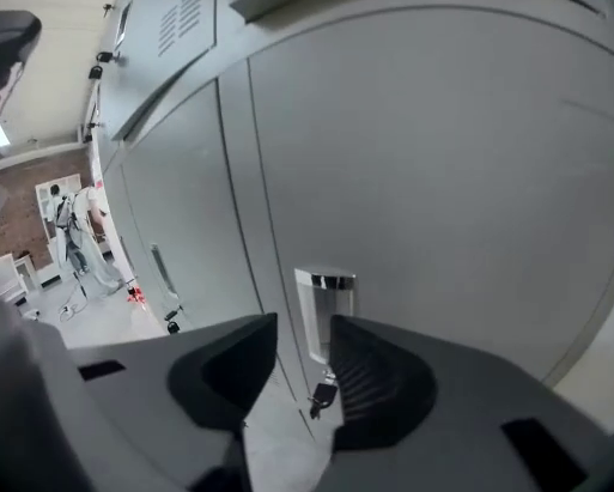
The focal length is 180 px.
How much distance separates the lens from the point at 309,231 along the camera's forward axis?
0.370 feet

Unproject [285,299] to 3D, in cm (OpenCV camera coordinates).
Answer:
(-1.8, 4.5, 14.9)

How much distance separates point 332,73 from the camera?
6.8 centimetres

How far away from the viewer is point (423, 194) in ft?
0.25

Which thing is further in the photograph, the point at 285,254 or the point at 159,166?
the point at 159,166

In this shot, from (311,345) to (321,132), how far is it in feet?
0.57

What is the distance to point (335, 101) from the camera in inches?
2.90

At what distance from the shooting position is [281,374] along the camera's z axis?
0.22 meters

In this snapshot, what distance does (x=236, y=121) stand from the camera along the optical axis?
9.9 cm

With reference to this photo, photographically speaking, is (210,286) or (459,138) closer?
(459,138)

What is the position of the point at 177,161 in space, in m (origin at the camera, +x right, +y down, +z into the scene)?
(-0.124, -0.079, 0.138)

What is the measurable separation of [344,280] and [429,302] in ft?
0.18

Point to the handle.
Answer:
(326, 308)

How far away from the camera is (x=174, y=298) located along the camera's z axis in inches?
11.42

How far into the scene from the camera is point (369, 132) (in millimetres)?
75

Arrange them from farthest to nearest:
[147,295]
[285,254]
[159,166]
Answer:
[147,295], [159,166], [285,254]

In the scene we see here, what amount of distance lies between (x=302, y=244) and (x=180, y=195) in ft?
0.46

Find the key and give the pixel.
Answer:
(323, 398)

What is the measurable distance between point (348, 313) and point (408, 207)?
84 mm
